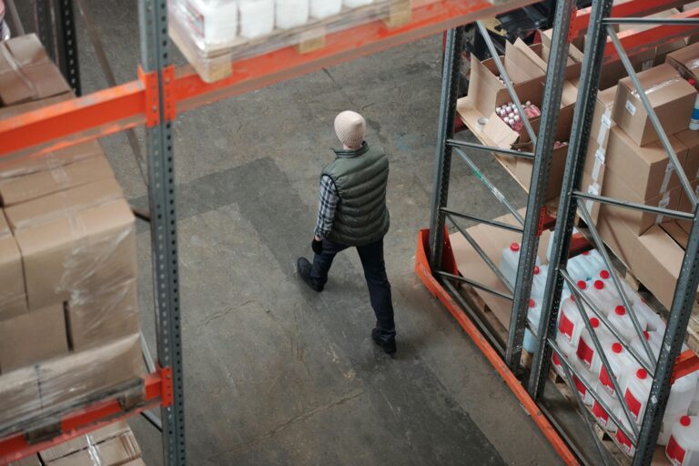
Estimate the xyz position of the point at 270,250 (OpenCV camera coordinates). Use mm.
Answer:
(-665, 150, 8688)

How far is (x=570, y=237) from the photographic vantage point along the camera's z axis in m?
6.68

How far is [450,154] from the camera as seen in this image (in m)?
7.78

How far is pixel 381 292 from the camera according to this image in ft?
25.4

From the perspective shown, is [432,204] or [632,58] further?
[432,204]

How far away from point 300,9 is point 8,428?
2385mm

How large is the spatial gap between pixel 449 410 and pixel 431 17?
350 cm

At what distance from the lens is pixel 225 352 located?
788 cm

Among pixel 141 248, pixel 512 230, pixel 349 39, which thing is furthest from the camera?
pixel 141 248

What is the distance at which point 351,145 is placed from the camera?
23.1 feet

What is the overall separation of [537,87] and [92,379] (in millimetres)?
3917

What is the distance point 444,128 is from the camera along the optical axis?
24.9 feet

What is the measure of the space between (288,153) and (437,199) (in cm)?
212

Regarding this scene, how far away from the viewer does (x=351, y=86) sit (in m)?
10.5

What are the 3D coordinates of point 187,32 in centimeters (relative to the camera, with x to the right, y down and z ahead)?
(-71, -88, 448)

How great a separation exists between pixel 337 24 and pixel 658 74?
2.52 meters

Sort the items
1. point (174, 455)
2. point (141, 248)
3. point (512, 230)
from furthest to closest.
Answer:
point (141, 248) > point (512, 230) > point (174, 455)

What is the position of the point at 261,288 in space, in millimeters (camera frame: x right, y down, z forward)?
(-715, 456, 8367)

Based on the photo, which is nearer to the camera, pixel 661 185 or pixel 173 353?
pixel 173 353

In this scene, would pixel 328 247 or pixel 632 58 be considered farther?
pixel 328 247

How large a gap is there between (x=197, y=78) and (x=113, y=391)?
5.48 ft

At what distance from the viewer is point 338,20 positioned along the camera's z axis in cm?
470

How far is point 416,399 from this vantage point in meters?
7.62
